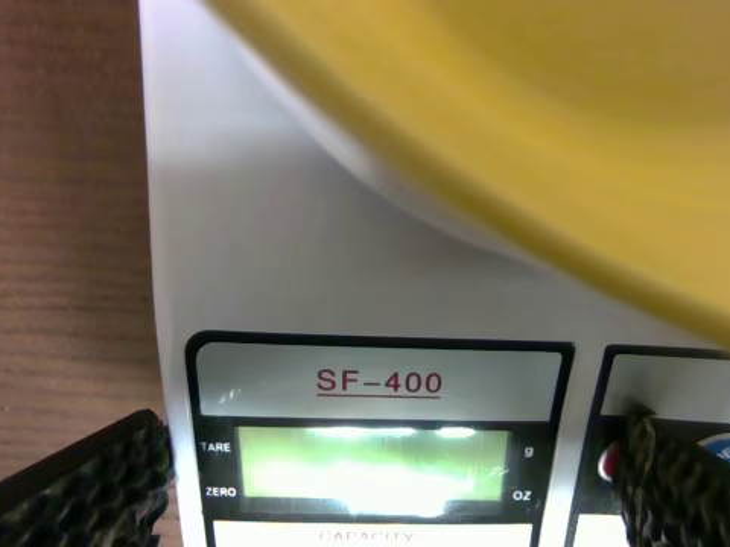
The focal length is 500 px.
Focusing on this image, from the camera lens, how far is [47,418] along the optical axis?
0.388 feet

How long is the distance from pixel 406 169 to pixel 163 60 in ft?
0.14

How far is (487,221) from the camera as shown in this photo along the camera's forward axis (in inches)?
2.88

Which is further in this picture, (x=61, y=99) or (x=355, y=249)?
(x=61, y=99)

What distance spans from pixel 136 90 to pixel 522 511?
114 mm

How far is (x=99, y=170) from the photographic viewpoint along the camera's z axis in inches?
4.15

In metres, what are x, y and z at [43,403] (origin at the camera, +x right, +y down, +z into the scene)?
(-0.073, 0.030, 0.117)

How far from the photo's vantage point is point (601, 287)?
7.7 cm

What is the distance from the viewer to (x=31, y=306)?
11.3 centimetres

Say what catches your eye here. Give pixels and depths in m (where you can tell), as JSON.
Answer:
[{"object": "lit display", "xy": [368, 465], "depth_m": 0.095}, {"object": "bowl", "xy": [599, 137]}]

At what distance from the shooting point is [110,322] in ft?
0.37

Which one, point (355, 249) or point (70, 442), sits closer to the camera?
point (355, 249)

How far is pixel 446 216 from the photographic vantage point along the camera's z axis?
3.02 inches

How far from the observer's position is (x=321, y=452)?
0.09 meters

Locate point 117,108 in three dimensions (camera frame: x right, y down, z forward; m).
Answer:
(-0.049, -0.033, 0.103)

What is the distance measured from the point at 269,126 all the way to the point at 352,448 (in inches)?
2.33
